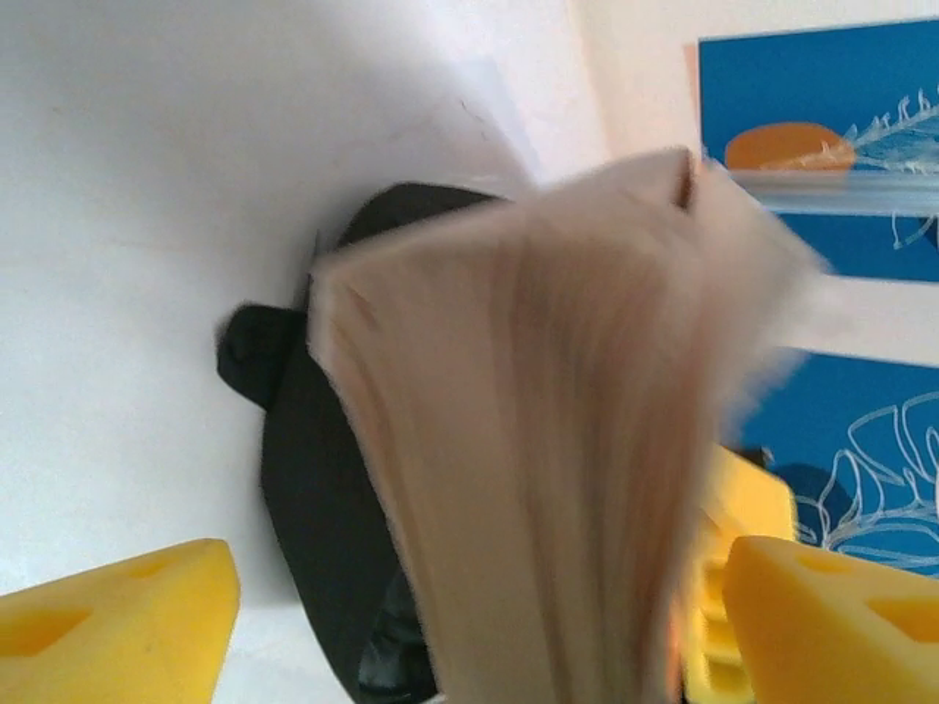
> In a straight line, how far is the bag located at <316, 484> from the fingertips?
19.3 centimetres
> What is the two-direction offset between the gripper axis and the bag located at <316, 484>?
left 7.5 centimetres, down 10.2 centimetres
